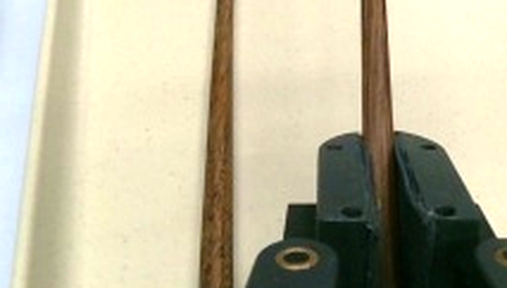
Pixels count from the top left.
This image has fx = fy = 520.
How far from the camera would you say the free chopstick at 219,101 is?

~15.2 cm

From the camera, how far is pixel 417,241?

~7.7 cm

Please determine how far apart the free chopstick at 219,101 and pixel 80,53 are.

~4.6 cm

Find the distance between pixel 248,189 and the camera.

~13.6 cm

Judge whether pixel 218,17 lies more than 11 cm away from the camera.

yes

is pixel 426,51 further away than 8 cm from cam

yes

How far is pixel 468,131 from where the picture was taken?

~14.7 cm

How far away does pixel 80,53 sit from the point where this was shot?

~16.3 cm

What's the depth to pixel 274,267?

~6.9 cm

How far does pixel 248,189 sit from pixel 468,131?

~6.8 cm

